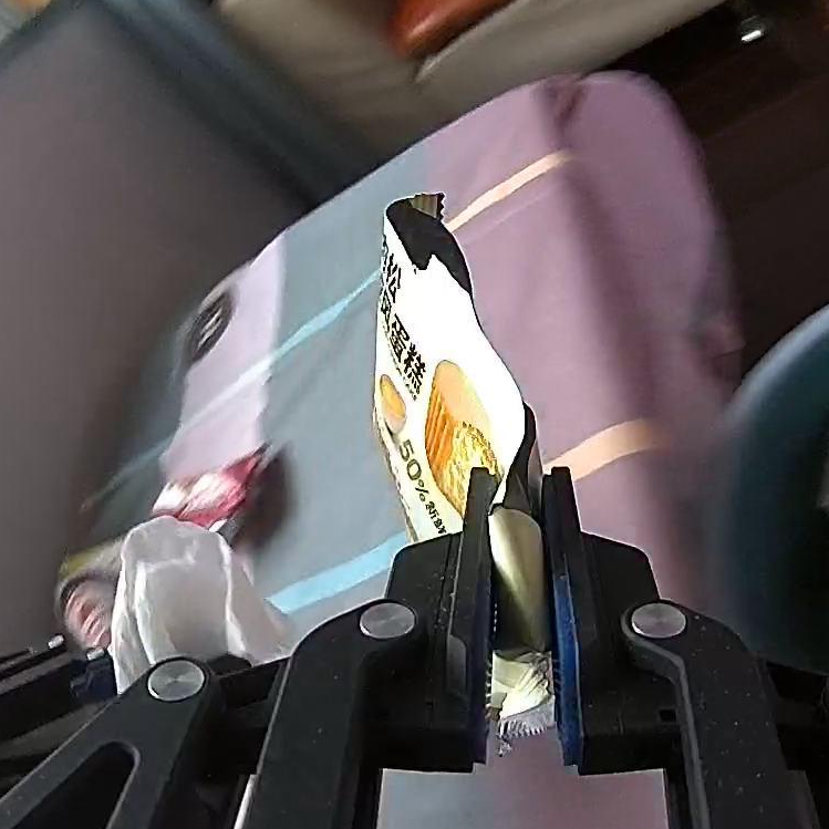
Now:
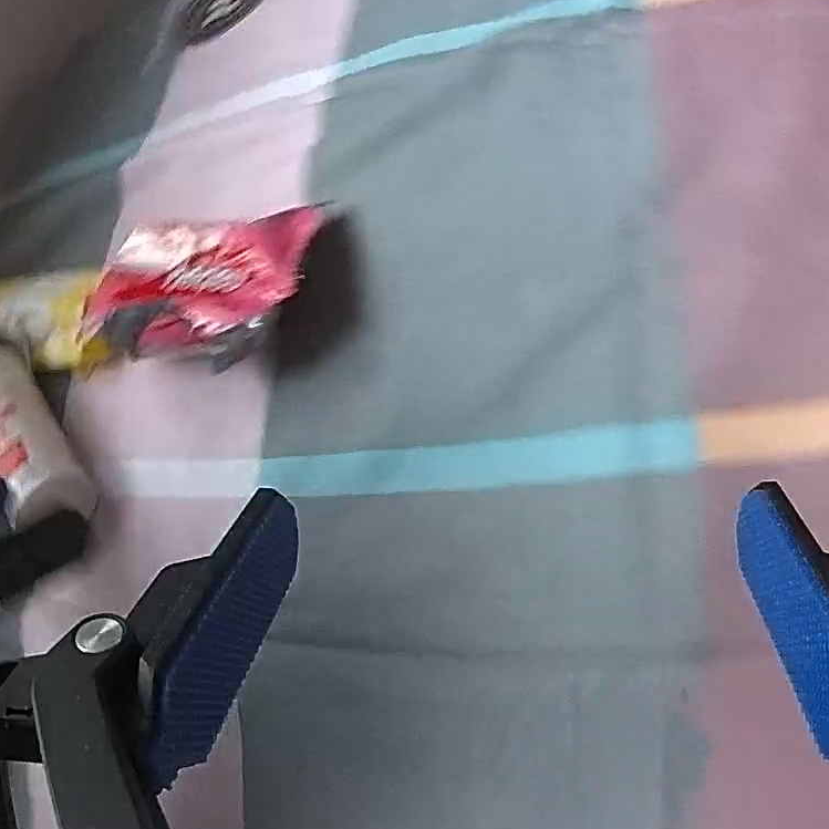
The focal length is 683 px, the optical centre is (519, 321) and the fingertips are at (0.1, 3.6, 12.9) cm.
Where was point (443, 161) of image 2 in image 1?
[326, 399]
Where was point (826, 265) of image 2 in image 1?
[525, 385]
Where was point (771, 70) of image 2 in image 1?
[502, 258]
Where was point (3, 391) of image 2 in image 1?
[101, 601]
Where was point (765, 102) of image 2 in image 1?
[497, 283]
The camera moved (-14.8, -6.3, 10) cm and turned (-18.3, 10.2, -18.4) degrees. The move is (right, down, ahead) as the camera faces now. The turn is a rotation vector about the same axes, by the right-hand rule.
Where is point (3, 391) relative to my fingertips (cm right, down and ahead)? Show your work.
Match in image 1: (101, 601)
Lens distortion: too large to triangulate
Depth by eye ≈ 24.0 cm
Right of the camera ≈ -23.0 cm
Down from the camera ≈ 3.1 cm
Offset = (right, down, depth) - fingertips = (-23.0, 3.1, 24.0) - (0.1, 3.6, 12.9) = (-23.1, -0.5, 11.1) cm
Between the fingers? no
